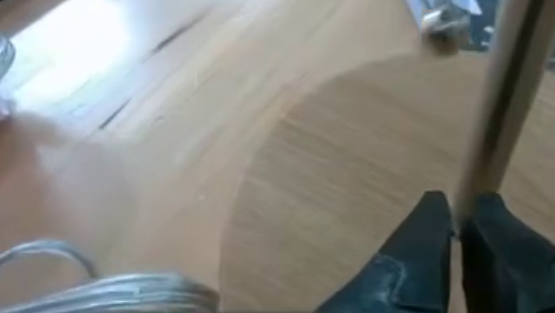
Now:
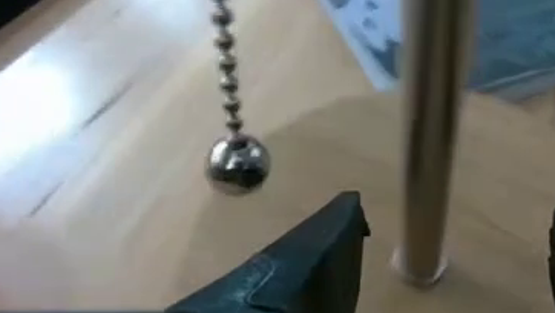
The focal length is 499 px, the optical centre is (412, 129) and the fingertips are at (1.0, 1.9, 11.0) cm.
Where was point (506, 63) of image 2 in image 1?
out of view
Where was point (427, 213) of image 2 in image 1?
[489, 183]
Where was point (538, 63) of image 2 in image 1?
out of view
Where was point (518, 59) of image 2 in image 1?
out of view
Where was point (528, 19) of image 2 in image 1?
out of view
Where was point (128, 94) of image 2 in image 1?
[196, 25]
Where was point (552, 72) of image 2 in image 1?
out of view
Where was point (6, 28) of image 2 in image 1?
out of view
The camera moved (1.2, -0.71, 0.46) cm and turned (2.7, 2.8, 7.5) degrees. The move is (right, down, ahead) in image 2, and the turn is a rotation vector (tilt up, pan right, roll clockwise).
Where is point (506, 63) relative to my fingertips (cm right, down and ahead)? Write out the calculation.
Match in image 1: out of view, so can't triangulate
Depth by eye ≈ 23.0 cm
Right of the camera = (x - centre x) * depth / focal length = (506 - 412) * 23.0 / 499 = 4.3 cm
Down from the camera = (y - centre y) * depth / focal length = (63 - 129) * 23.0 / 499 = -3.0 cm
Offset = (right, down, depth) - fingertips = (4.3, -3.0, 23.0) - (1.0, 1.9, 11.0) = (3.3, -4.9, 12.0) cm
Would the fingertips close on that exact spot? no
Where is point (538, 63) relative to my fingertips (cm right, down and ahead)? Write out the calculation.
Match in image 1: out of view, so can't triangulate
Depth by eye ≈ 23.1 cm
Right of the camera = (x - centre x) * depth / focal length = (538 - 412) * 23.1 / 499 = 5.8 cm
Down from the camera = (y - centre y) * depth / focal length = (63 - 129) * 23.1 / 499 = -3.1 cm
Offset = (right, down, depth) - fingertips = (5.8, -3.1, 23.1) - (1.0, 1.9, 11.0) = (4.8, -5.0, 12.1) cm
Would the fingertips close on that exact spot? no
